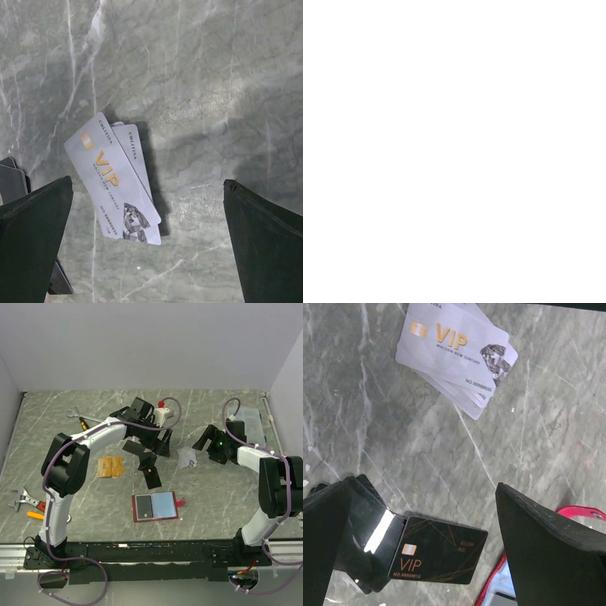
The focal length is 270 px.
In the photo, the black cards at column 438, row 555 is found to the right of the gripper.
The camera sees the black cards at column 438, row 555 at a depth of 234 millimeters.
